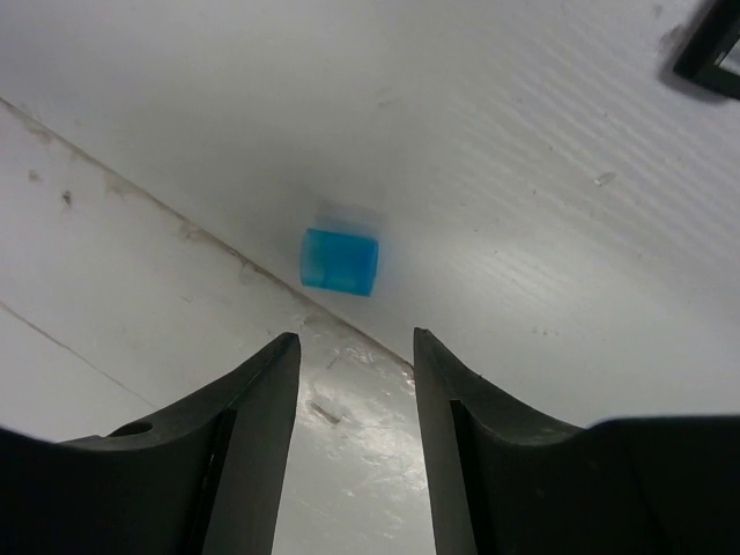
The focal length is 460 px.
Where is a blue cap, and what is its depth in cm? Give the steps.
Pixel: (338, 260)
Endpoints: (301, 256), (376, 268)
Apparent size = sqrt((376 - 301)^2 + (268 - 256)^2) = 76 px
Real size: about 3.3 cm
Distance = focal length * real size / apparent size = 460 * 3.3 / 76 = 20.0 cm
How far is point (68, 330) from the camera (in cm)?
27.1
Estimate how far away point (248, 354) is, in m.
0.241
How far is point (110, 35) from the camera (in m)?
0.186
